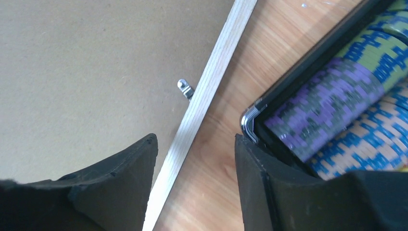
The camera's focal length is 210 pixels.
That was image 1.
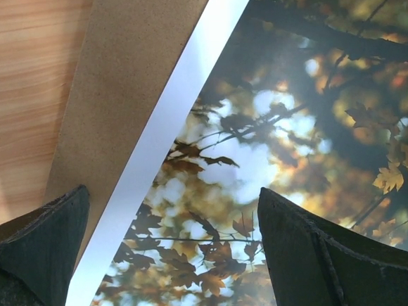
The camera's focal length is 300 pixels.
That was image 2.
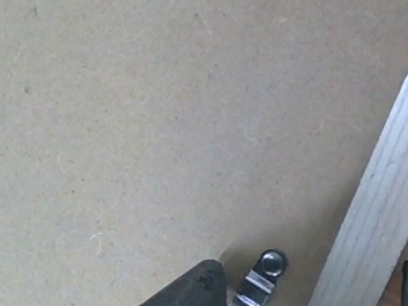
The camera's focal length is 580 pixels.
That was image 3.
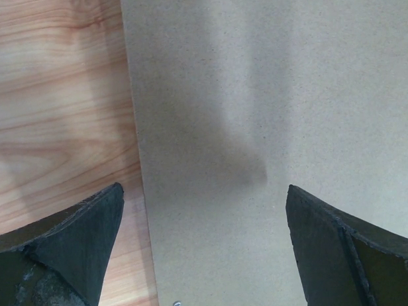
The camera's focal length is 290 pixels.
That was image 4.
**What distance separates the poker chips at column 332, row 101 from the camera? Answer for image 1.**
~127 mm.

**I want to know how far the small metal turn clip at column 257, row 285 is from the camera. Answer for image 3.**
~152 mm.

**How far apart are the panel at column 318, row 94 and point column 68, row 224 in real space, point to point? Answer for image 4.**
~136 mm.

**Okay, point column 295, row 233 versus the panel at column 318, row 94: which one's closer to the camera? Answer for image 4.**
Point column 295, row 233.

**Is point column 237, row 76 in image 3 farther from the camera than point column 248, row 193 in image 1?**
Yes.

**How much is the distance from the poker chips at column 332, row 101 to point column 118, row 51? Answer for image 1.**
~169 mm.

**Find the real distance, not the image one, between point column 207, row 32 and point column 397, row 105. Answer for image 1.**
~142 mm.

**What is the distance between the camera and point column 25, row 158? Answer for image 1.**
~197 mm.

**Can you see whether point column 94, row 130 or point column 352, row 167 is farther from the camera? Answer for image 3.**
Point column 94, row 130.

